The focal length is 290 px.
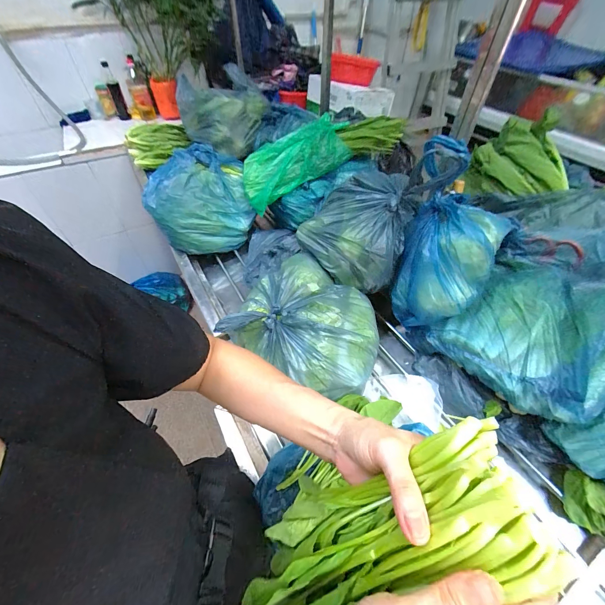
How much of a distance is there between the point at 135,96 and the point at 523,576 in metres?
2.06

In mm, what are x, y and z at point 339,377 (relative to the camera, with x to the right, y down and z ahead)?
(59, 120, 463)

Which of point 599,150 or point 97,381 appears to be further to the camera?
point 599,150

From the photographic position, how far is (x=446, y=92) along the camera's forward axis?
1.82 m

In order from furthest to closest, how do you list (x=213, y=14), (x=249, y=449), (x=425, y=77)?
(x=425, y=77)
(x=213, y=14)
(x=249, y=449)

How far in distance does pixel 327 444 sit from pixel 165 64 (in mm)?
1771

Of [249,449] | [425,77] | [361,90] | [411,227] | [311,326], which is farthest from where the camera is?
[425,77]

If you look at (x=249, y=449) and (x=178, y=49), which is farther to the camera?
(x=178, y=49)

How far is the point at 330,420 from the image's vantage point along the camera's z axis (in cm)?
26.7

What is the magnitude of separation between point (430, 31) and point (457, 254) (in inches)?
80.81

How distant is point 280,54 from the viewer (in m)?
1.53

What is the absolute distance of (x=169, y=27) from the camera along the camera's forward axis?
1216 millimetres

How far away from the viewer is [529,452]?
17.96 inches

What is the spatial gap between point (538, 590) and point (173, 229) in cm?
83.8

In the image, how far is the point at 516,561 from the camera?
153 mm

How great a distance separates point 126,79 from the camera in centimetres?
146.9

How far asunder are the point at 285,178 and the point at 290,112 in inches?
10.66

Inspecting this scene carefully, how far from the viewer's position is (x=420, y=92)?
205.3 centimetres

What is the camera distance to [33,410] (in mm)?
139

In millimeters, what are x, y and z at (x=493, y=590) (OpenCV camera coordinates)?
(98, 148, 149)

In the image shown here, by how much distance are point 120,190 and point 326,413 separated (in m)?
1.47

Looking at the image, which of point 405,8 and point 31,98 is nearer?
point 31,98

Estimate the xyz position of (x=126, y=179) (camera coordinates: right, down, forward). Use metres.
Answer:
(-0.771, -0.542, 1.271)
